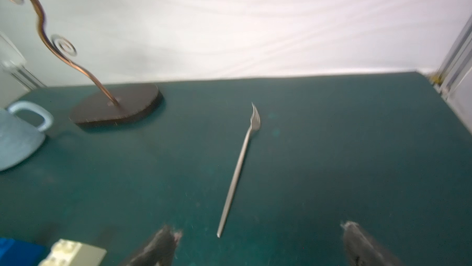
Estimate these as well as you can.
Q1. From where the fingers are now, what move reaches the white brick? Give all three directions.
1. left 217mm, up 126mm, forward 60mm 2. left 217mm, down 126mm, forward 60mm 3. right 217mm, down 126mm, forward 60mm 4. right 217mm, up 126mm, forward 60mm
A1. 2. left 217mm, down 126mm, forward 60mm

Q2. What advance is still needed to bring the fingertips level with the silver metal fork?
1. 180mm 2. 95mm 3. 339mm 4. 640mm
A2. 1. 180mm

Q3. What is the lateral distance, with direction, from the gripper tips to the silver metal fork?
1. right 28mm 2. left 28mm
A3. 2. left 28mm

